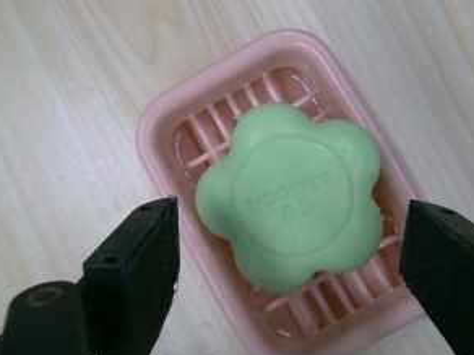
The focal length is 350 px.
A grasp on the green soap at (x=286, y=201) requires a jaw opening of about 5.8 centimetres.
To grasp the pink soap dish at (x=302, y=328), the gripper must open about 8.4 centimetres.
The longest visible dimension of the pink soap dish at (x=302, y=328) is 12.1 centimetres.
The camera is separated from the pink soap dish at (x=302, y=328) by 14.3 centimetres.
